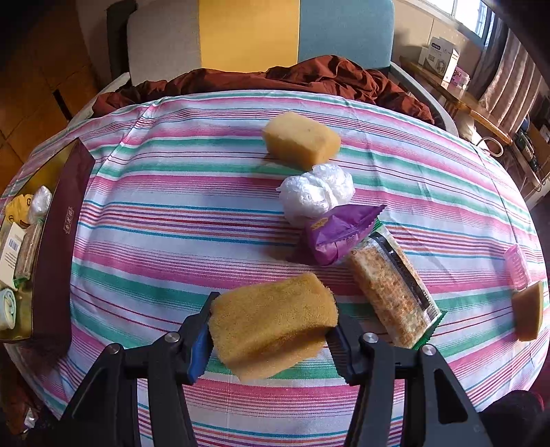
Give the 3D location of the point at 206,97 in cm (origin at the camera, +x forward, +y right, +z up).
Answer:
(28.6, -10.9, 24.1)

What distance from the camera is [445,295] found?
0.15 m

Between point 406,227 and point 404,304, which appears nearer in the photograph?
point 404,304

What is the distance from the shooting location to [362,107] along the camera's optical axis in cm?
28.4

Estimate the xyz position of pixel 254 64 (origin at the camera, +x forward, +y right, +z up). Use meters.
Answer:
(0.608, -0.061, 0.677)

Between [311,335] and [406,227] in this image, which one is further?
[406,227]

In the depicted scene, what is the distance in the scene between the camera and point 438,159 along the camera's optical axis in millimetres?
238

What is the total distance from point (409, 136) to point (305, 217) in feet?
0.88

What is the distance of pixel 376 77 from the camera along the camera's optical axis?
0.40 metres

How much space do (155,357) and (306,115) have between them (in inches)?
12.31

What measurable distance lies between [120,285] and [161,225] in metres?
0.07

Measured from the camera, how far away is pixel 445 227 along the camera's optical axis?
18.3 cm

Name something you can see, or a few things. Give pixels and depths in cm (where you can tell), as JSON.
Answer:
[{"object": "purple snack pack", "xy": [339, 234], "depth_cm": 12.1}, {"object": "box", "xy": [58, 248]}, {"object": "yellow sponge", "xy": [273, 323], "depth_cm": 9.1}, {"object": "cracker pack", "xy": [395, 289], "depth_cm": 13.4}]

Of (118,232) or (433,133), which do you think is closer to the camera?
(118,232)

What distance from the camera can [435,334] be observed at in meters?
0.13

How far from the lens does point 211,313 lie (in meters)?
0.10

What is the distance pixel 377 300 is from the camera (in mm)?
136
